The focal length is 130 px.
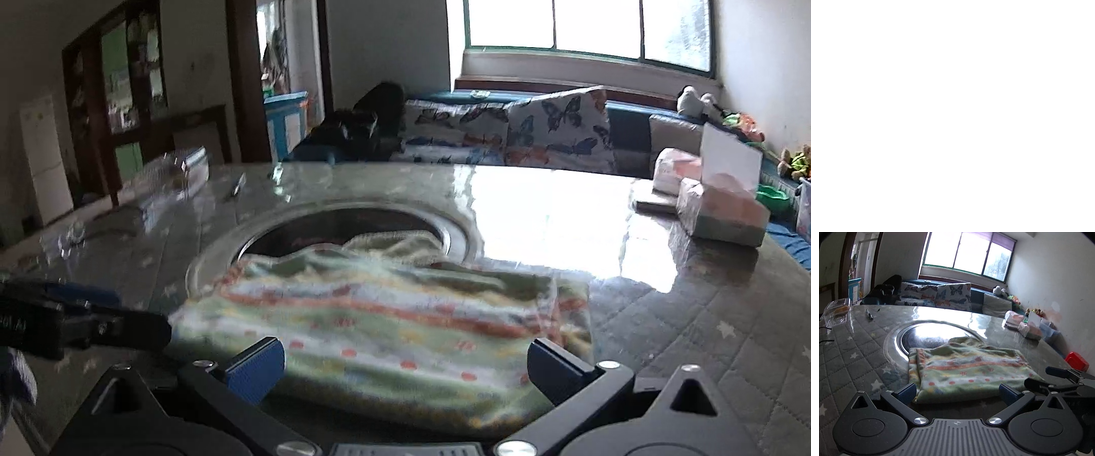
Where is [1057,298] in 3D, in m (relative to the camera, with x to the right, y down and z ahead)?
(1.628, -0.911, 1.480)

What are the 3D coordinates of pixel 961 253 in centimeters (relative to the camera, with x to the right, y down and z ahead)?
(8.3, -227.5, 225.5)

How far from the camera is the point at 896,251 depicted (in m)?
1.41

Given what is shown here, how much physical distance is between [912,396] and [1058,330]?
2.19m

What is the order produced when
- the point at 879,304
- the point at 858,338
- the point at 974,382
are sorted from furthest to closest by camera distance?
the point at 879,304 → the point at 858,338 → the point at 974,382

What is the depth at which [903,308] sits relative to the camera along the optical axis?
558 millimetres

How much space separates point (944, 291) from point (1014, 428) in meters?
2.04

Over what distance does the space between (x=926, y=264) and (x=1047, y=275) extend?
246.6 cm

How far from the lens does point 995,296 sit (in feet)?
6.83

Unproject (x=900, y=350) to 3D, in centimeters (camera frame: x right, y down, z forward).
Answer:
(-14.3, -0.7, 29.2)

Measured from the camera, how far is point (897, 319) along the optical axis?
0.44m

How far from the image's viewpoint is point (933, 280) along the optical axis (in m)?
2.07

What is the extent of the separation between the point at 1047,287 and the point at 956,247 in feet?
6.86

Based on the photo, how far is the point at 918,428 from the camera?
53 millimetres

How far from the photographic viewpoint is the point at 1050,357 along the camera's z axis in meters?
0.47

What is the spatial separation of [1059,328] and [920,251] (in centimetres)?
255.8

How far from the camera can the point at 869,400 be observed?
0.07 m

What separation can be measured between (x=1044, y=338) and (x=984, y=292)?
4.242ft

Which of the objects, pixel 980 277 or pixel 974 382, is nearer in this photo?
pixel 974 382

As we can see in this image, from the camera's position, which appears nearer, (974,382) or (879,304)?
(974,382)

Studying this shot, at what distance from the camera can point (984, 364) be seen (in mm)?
278

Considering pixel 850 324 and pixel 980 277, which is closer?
pixel 850 324

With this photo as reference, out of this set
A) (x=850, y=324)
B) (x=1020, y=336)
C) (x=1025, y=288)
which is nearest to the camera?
(x=850, y=324)
